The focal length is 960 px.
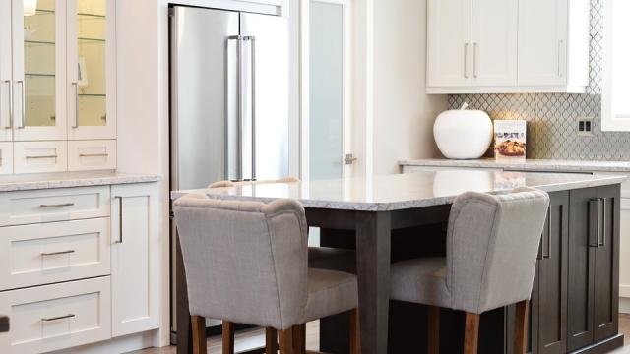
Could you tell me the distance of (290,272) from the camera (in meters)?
3.07

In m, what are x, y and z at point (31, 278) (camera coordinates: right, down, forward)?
(-1.28, 0.46, 4.32)

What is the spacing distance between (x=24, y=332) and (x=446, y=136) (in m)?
3.40

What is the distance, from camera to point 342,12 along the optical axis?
6316 mm

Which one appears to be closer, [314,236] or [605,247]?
[605,247]

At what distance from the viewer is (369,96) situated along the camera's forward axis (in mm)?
6418

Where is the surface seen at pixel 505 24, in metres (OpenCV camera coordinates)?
(1.27, -1.02, 6.41)

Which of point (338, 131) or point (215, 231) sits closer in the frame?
point (215, 231)

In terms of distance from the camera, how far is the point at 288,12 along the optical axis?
5.72 metres

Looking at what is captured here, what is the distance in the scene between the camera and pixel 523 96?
6.72 metres

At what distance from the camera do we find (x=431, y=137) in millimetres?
7016

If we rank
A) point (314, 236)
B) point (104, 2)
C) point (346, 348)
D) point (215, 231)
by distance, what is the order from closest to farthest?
point (215, 231) → point (346, 348) → point (104, 2) → point (314, 236)

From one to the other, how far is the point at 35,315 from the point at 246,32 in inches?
74.7

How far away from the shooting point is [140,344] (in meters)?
4.93

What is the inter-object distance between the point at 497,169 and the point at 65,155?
280 cm

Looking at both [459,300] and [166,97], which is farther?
[166,97]

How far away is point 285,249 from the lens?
3.04 meters

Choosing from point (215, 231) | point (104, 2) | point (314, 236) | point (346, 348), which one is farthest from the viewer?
point (314, 236)

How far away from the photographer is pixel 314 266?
377 cm

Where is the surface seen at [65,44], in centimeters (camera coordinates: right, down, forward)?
(-126, -67, 483)

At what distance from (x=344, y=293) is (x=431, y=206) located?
448 millimetres

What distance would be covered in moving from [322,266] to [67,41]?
1953mm

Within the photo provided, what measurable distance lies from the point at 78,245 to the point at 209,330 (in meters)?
0.95
